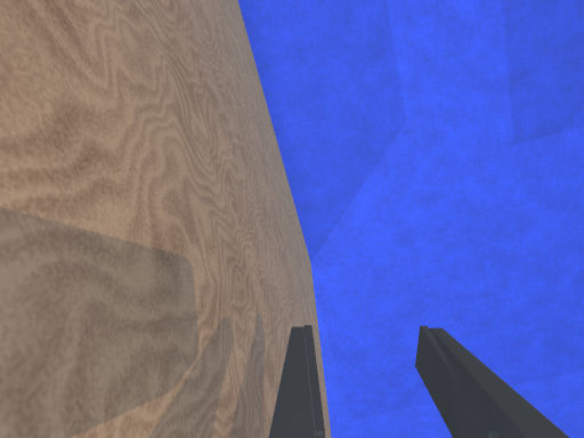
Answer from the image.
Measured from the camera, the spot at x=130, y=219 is 11.8 cm away.
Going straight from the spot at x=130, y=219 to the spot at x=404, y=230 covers 97.3 cm.
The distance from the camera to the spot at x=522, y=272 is 105.3 cm.
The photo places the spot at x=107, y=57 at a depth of 13.1 cm.
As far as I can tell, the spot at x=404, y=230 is 101.6 cm from the camera.
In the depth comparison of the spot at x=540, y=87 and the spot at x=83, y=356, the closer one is the spot at x=83, y=356.
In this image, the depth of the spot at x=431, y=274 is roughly 105.6 cm.
